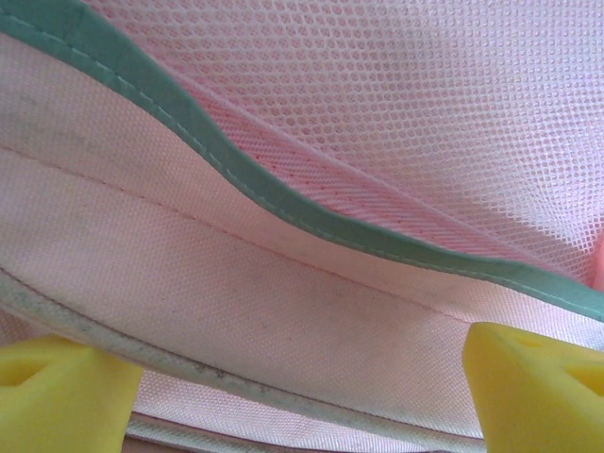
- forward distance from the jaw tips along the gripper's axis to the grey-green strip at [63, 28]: 2.0 cm.
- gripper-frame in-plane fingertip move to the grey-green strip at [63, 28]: Left by 5.3 cm and up by 7.1 cm.
